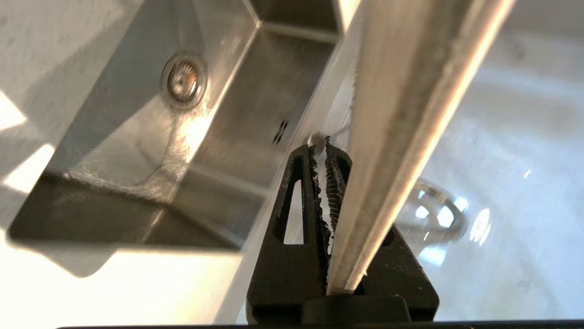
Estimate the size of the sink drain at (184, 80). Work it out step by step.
Actual span ≈ 10.8 cm
Opposite edges: (177, 108), (191, 53)
Apparent span = √((191 - 177)² + (108 - 53)²) = 57 px
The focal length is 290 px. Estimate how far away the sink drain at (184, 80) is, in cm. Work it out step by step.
Distance from the camera = focal length · actual span / apparent span = 290 · 10.8 / 57 = 54.9 cm
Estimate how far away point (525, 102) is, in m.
0.599
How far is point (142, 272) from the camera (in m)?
0.332
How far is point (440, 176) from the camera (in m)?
0.605
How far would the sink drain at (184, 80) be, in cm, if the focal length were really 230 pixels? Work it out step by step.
Distance from the camera = focal length · actual span / apparent span = 230 · 10.8 / 57 = 43.6 cm
